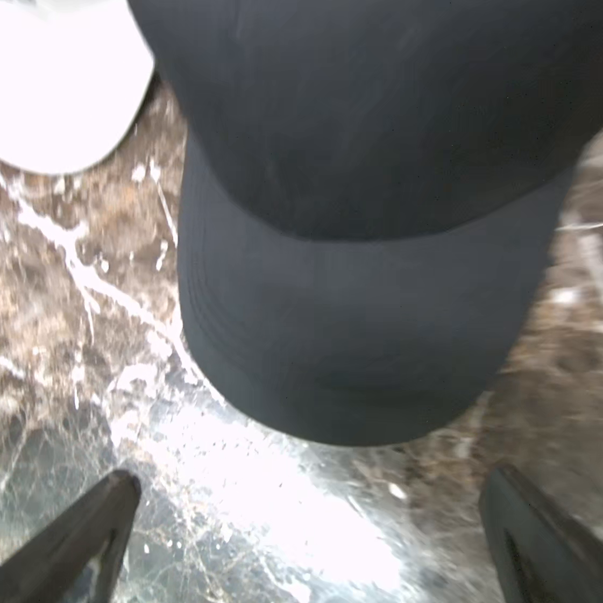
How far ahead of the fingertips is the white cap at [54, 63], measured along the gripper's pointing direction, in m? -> Around 0.210 metres forward.
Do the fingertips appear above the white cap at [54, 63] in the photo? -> No.
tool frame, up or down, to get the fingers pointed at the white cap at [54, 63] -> Shift up.
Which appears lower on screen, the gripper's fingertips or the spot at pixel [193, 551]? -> The spot at pixel [193, 551] is lower in the photo.
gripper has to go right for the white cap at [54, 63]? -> No.
